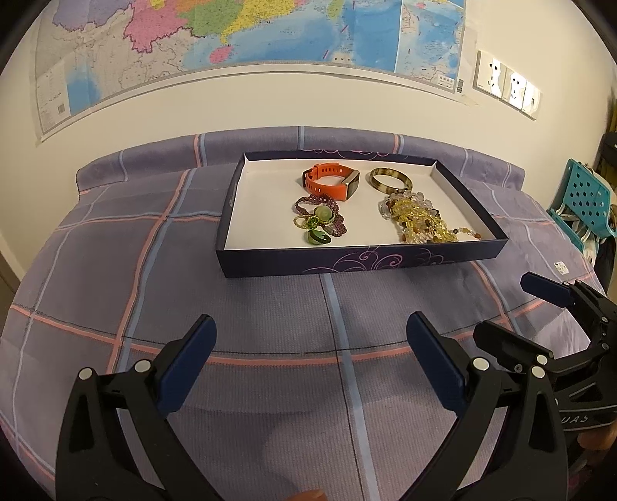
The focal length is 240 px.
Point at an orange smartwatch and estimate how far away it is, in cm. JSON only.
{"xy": [341, 192], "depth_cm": 25.4}
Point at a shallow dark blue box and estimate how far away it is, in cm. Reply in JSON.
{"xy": [238, 263], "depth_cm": 17.4}
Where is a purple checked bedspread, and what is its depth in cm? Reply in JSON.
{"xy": [311, 392], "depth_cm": 12.7}
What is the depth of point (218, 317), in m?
0.159
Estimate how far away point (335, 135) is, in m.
0.351
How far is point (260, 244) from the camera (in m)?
0.212
